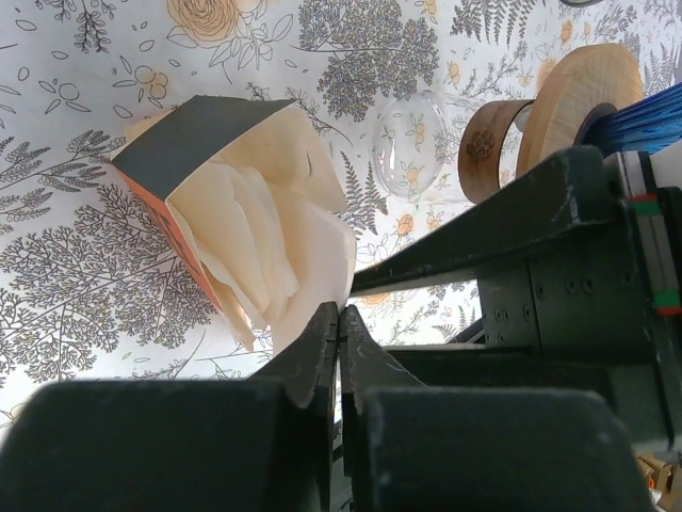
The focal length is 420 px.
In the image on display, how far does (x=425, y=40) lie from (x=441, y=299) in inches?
9.40

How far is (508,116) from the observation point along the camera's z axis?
0.25 meters

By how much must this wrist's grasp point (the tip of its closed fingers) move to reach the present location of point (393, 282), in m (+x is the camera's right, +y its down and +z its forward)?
(0.021, -0.011, 0.006)

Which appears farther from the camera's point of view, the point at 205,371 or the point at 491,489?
the point at 205,371

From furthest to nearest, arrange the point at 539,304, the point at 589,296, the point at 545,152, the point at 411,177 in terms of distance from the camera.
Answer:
the point at 411,177, the point at 545,152, the point at 539,304, the point at 589,296

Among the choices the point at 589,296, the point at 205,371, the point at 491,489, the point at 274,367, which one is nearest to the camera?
the point at 491,489

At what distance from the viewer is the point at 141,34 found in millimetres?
211

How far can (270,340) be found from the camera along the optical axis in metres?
0.31

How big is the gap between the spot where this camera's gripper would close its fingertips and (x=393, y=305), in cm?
24.1

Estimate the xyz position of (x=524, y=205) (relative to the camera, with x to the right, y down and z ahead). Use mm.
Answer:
(51, -15, 116)

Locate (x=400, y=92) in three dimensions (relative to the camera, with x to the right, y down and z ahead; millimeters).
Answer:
(45, -130, 322)

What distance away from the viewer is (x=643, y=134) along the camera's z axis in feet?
0.66

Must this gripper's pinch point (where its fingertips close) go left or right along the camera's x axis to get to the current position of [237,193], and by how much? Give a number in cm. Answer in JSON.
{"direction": "left", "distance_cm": 3.2}

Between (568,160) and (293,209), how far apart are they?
0.09 m

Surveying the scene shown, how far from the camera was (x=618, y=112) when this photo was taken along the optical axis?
0.708ft

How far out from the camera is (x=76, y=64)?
0.651ft

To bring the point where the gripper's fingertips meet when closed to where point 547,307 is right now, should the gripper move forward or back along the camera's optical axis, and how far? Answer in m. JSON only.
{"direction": "back", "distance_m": 0.019}

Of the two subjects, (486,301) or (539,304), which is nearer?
(539,304)

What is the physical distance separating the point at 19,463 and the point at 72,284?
0.748 feet

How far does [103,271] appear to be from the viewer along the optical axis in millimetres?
230

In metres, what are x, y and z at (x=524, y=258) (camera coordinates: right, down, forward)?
(0.057, 0.000, 0.130)

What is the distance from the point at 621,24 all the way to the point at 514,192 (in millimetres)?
549

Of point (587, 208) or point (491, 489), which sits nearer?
point (491, 489)

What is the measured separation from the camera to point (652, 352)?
98mm

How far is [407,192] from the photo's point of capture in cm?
35.5

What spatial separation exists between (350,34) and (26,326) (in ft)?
0.86

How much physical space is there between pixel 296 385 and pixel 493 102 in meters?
0.25
